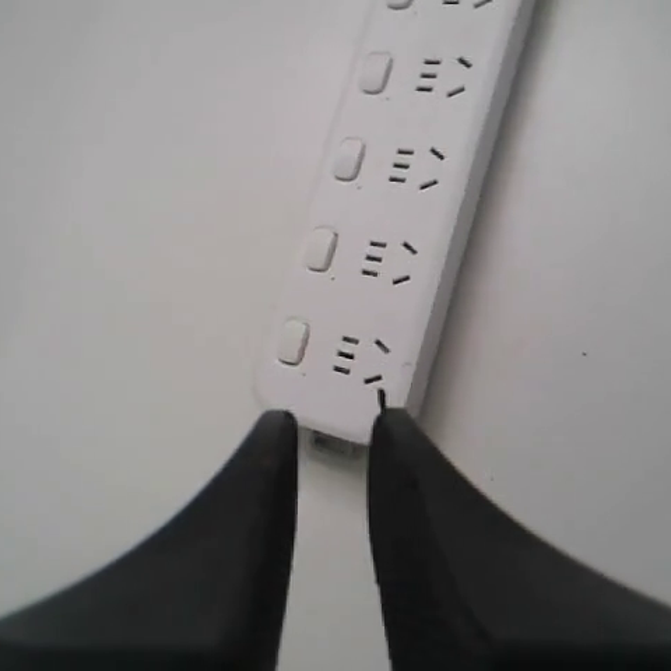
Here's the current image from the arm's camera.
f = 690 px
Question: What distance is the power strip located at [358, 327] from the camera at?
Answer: roughly 27.4 cm

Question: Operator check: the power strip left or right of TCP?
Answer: right

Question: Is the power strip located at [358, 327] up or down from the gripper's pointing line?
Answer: down

